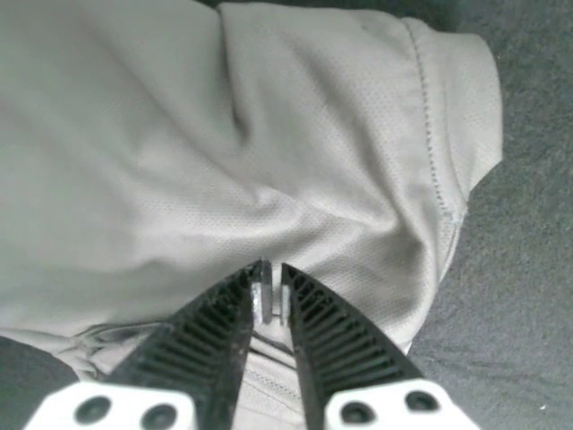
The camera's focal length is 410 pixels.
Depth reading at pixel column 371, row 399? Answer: 0.077 m.
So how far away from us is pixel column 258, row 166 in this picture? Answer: 0.151 m.
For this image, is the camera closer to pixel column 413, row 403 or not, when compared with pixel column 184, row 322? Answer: Yes.
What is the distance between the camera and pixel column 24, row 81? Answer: 0.149 m.
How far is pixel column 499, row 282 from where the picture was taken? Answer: 0.182 m.
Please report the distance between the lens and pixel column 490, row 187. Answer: 0.167 m.
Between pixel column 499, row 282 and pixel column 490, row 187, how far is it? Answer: 0.046 m.
